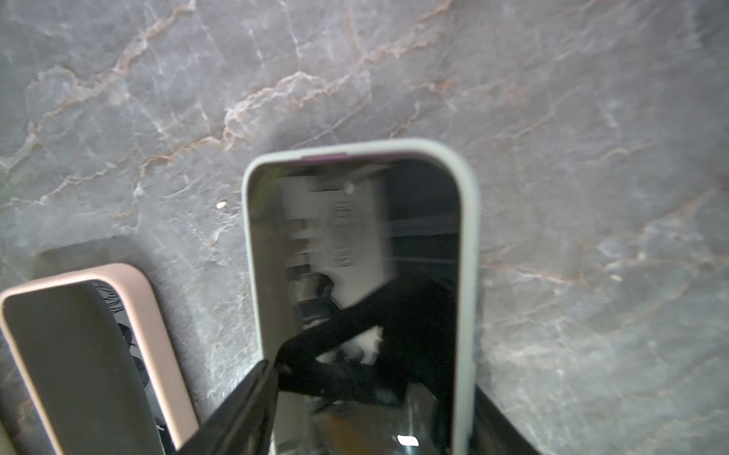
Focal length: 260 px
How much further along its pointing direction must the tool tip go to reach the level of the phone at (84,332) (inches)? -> 0.7
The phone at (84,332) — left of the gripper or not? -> yes
